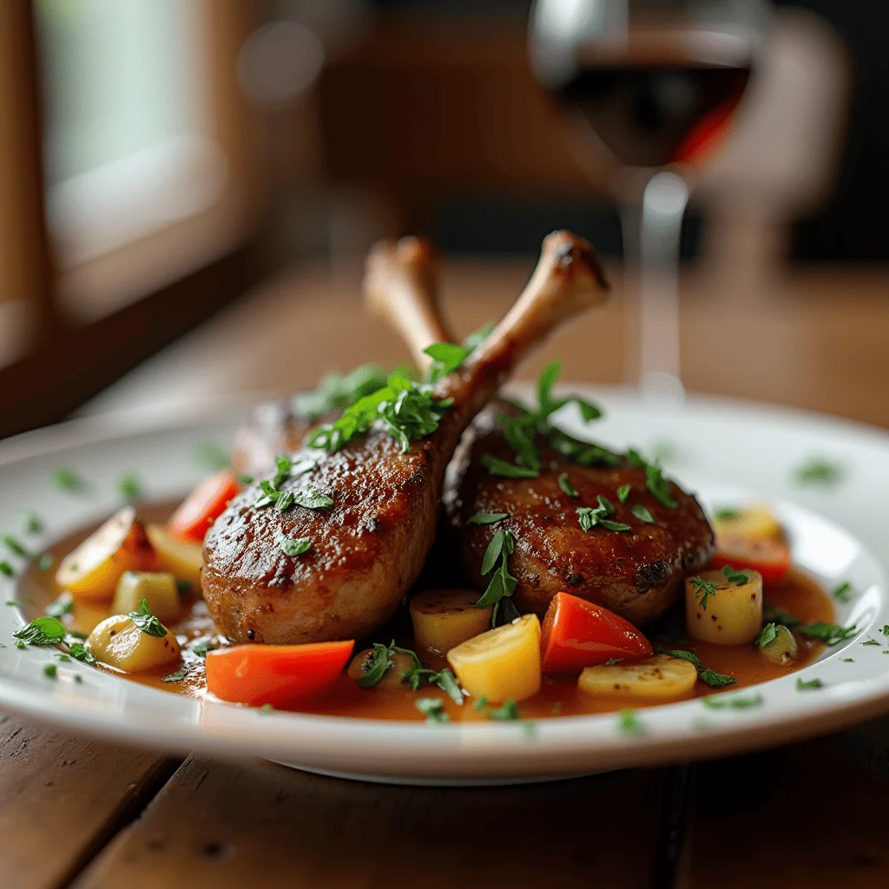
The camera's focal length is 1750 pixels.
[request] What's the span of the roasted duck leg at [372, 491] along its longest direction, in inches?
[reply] 5.5
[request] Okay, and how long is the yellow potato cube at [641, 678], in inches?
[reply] 1.2
